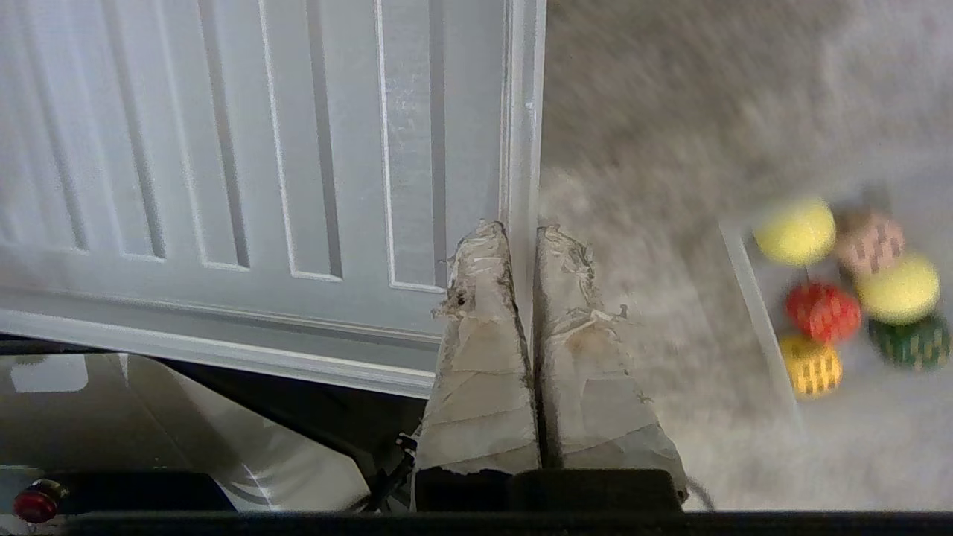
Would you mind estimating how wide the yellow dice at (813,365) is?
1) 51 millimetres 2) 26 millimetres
1
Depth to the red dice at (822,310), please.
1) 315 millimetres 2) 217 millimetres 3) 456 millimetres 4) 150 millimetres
3
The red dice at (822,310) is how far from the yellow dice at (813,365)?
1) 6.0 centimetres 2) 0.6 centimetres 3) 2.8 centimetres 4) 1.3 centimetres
1
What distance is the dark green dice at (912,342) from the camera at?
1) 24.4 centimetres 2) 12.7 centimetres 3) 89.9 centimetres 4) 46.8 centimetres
4
